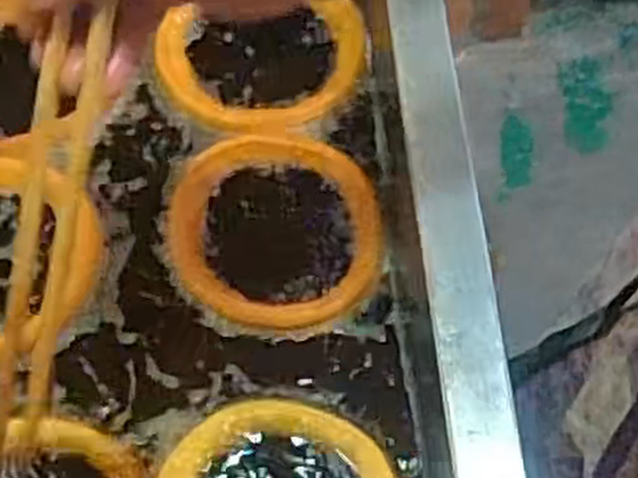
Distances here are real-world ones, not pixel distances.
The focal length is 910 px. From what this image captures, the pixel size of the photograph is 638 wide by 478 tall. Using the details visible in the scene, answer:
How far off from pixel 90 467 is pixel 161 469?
0.050 m

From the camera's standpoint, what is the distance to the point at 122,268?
66.9 cm

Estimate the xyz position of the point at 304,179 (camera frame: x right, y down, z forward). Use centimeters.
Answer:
(-1.1, -4.4, 69.2)

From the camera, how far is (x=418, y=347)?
0.631 metres

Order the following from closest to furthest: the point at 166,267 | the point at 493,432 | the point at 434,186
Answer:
the point at 493,432, the point at 434,186, the point at 166,267

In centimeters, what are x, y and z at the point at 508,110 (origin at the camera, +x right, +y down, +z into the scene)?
(33.0, -22.3, 161.4)

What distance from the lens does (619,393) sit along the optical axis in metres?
0.472

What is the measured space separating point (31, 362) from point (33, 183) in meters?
0.145

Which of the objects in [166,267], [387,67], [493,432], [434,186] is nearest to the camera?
[493,432]

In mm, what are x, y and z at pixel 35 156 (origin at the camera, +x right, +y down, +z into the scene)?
(-217, -62, 705)

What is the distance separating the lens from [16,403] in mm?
620

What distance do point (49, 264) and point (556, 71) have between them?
121.6 centimetres

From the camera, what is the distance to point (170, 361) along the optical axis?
632 mm

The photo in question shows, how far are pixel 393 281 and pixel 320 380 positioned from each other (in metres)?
0.091

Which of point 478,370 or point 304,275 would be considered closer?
point 478,370

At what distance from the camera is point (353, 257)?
669 millimetres

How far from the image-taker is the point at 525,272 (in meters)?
1.460

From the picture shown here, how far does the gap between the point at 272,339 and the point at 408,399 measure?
0.104 m

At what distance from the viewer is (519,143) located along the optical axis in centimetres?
158.2

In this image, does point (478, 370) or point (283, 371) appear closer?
point (478, 370)

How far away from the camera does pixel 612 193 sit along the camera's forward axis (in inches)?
60.18

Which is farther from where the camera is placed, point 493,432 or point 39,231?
point 39,231

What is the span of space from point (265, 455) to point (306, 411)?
0.041 m
